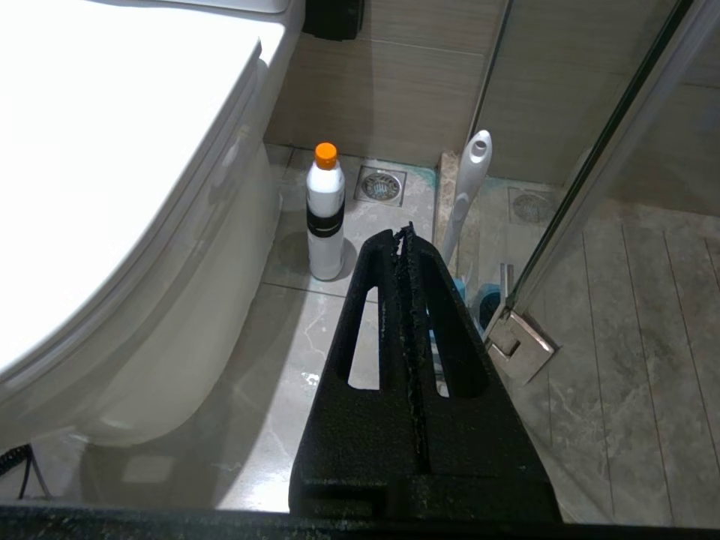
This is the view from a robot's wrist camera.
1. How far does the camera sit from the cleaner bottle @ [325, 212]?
29.2 in
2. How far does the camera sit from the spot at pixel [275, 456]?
28.1 in
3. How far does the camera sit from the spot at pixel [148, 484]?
26.7 in
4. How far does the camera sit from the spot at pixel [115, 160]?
16.3 in
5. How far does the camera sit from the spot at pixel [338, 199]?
29.0 in
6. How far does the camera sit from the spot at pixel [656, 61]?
11.0 in
